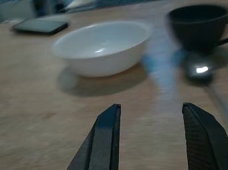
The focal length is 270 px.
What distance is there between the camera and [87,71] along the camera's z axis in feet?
1.291

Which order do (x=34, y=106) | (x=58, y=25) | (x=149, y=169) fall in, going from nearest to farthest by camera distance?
(x=149, y=169) < (x=34, y=106) < (x=58, y=25)

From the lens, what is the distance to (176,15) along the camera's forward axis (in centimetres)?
42.1

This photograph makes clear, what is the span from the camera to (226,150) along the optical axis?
77mm

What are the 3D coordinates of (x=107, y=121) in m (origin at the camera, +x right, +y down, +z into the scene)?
(-0.002, 0.012, 0.088)

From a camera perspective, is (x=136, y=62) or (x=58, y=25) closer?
(x=136, y=62)

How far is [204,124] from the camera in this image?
0.284 ft

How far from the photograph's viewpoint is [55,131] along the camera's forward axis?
12.38 inches

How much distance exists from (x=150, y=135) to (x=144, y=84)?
110mm

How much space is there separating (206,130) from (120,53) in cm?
29.8

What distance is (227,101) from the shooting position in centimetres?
30.5

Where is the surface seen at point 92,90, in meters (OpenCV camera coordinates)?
(-0.030, 0.008, 0.382)

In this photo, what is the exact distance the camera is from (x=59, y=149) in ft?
0.933

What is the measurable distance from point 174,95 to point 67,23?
1.590ft

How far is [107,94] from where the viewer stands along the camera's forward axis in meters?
0.368

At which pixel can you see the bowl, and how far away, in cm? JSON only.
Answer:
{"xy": [103, 46], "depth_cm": 46.5}

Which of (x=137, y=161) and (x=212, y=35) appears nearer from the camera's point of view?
(x=137, y=161)

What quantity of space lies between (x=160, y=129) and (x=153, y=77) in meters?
0.120
